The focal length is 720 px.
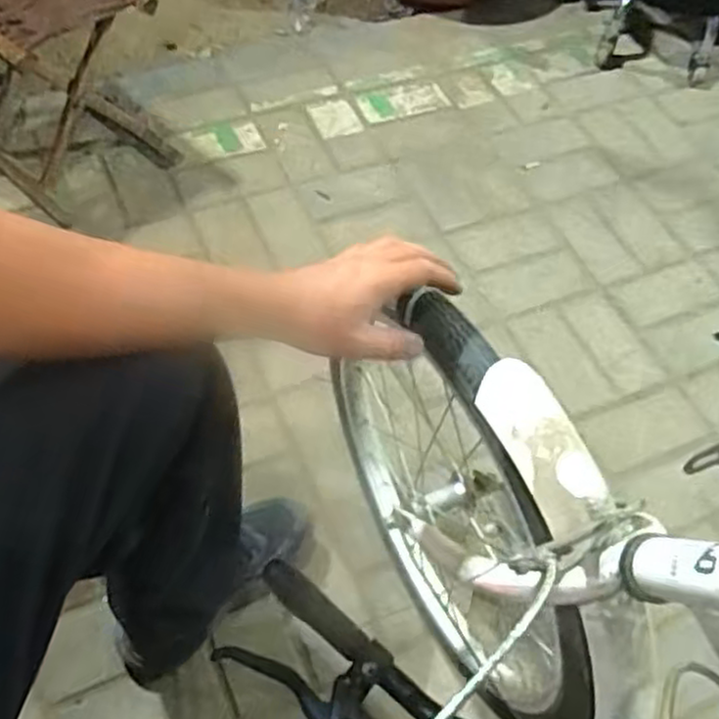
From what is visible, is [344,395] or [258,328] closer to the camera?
[258,328]

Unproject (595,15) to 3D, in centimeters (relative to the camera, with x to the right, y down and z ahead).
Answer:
(49.1, -72.2, 160.7)

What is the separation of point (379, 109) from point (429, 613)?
941 millimetres

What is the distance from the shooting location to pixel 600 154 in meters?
1.39

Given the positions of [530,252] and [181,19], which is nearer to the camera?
[530,252]

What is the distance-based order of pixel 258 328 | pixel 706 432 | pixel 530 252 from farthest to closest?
pixel 530 252 → pixel 706 432 → pixel 258 328

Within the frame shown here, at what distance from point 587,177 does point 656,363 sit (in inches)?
15.39

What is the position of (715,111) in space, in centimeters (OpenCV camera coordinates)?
(68.1, -47.5, 147.6)

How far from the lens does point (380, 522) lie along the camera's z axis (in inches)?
35.39

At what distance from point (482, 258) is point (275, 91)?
524 mm

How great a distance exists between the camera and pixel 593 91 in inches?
57.87

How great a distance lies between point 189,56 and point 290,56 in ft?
0.67

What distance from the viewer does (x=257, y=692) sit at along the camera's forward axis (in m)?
0.82

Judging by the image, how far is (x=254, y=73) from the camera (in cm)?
143.0

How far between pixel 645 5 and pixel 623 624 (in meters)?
1.49

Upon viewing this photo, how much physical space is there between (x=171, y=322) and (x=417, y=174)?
0.95 m

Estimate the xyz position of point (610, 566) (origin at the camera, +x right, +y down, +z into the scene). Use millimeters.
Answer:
(151, 126, 440)

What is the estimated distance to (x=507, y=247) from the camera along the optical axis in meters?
1.24

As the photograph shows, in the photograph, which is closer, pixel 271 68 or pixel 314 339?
pixel 314 339

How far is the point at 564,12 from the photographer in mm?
1624

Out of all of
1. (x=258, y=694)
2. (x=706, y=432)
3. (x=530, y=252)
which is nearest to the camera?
(x=258, y=694)

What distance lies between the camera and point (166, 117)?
52.59 inches

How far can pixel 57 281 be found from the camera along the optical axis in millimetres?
409
